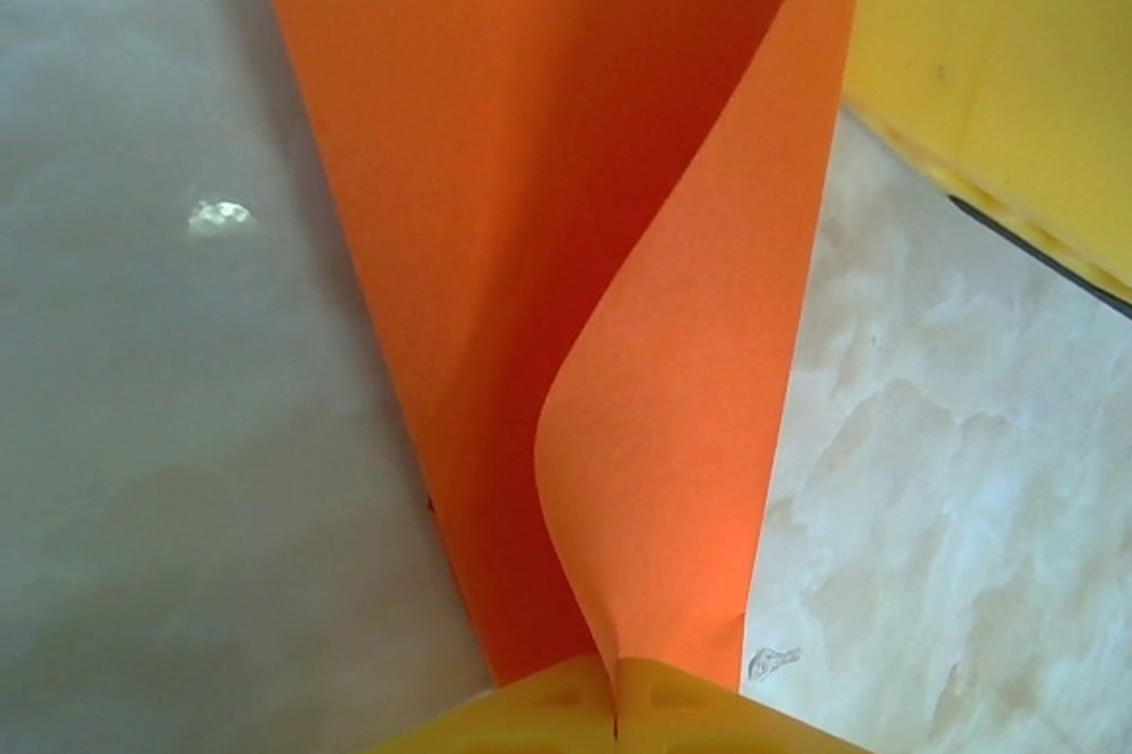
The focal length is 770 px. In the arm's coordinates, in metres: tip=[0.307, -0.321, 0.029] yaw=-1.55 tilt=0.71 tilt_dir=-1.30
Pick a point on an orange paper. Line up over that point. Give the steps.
Orange paper: at (573, 135)
Where the gripper would land: (579, 665)
Error right in the image ~ 0.000 m
Error up in the image ~ 0.065 m
Image right, in the arm's axes = (cos(yaw), sin(yaw)) = (cos(-1.55), sin(-1.55)) = (0.021, -1.000)
Image up, in the arm's axes = (-sin(yaw), cos(yaw)) = (1.000, 0.021)
Move = error right * image right + error up * image up = 0.000 * (0.021, -1.000) + 0.065 * (1.000, 0.021) = (0.065, 0.001) m
New position = tip + move = (0.307, -0.321) + (0.065, 0.001) = (0.372, -0.320) m
Distance to move = sqrt(0.065**2 + 0.001**2) = 0.065 m
Lined up before the move (within 0.02 m)? 0.065 >= 0.02, so no
